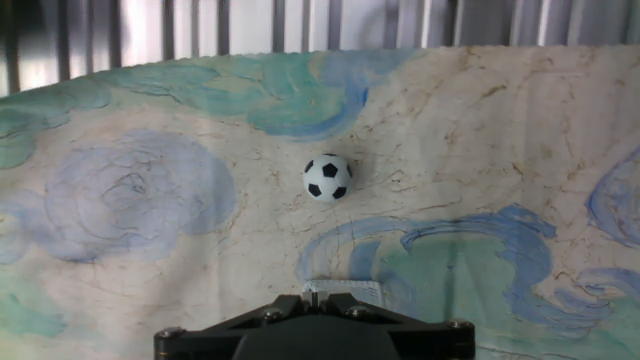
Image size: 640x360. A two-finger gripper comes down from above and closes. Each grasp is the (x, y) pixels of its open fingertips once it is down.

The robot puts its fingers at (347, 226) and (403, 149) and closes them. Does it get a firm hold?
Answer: No

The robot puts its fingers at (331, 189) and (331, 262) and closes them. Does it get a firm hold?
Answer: No

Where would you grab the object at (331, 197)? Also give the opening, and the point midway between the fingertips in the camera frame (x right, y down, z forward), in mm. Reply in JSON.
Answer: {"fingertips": [[290, 167], [365, 183]], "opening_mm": 55, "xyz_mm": [4, 0, 324]}

